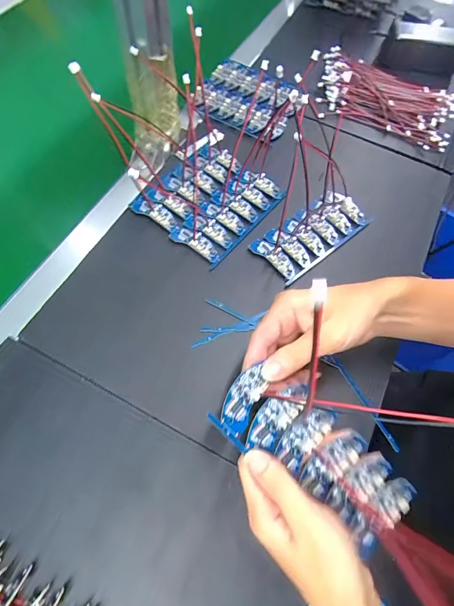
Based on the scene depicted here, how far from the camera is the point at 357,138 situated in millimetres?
521

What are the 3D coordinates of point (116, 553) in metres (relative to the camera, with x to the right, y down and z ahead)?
(-0.094, 0.212, 0.291)

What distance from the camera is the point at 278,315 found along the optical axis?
27.9cm

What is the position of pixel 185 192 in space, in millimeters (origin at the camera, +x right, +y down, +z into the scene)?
(-53, -144, 447)

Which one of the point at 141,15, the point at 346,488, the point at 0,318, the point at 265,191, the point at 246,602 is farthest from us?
the point at 265,191

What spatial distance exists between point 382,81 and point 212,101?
0.273 m

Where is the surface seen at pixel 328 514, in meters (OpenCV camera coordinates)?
(0.068, 0.142, 0.230)

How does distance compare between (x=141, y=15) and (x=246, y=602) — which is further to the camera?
(x=141, y=15)

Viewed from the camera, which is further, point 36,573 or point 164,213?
point 164,213

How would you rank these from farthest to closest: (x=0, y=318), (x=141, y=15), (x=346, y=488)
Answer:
1. (x=0, y=318)
2. (x=141, y=15)
3. (x=346, y=488)

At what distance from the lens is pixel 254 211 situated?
441 millimetres

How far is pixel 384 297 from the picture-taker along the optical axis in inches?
11.60

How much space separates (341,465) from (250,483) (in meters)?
0.068

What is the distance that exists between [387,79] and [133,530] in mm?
695

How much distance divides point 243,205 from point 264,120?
0.167 m

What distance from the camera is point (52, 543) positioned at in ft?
0.946

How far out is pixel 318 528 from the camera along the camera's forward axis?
224 mm

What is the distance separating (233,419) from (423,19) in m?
0.761

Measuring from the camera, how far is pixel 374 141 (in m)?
0.525

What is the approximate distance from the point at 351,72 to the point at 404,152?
157mm

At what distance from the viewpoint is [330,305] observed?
0.275 meters

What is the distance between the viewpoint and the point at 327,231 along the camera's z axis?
43.6 centimetres

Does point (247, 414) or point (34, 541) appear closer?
point (247, 414)
